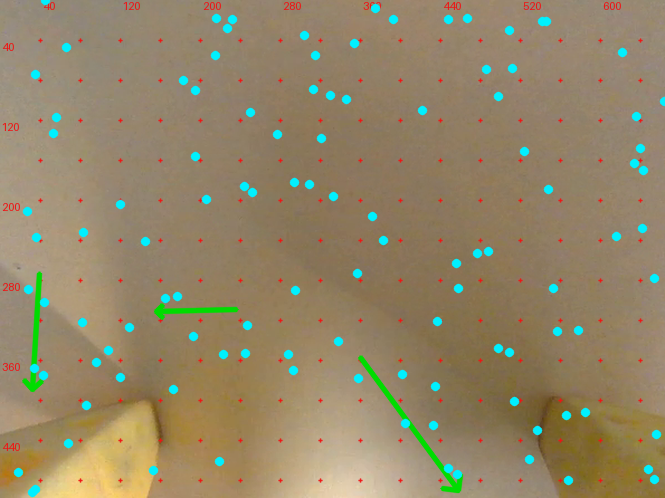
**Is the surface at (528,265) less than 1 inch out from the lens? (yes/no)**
no

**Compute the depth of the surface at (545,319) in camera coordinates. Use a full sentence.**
Along the camera's viewing axis, the surface at (545,319) is 3.3 inches out.

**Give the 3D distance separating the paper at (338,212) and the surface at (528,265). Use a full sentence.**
In the real scene, the paper at (338,212) and the surface at (528,265) are separated by 1.4 inches, point to point.

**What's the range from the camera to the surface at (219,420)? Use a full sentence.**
Along the camera's viewing axis, the surface at (219,420) is 3.6 inches out.

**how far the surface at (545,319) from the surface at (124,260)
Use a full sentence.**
The 3D distance between the surface at (545,319) and the surface at (124,260) comes to 3.2 inches.

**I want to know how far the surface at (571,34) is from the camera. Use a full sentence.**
The range from the camera to the surface at (571,34) is 2.8 inches.

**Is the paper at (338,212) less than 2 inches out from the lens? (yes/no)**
no

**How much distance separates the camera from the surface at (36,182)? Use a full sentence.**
The distance between the lens and the surface at (36,182) is 3.2 inches.

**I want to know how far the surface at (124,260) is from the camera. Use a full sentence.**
Measured from the camera, the surface at (124,260) is 3.3 inches away.

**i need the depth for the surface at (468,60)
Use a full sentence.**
The surface at (468,60) has a depth from the camera of 2.8 inches.

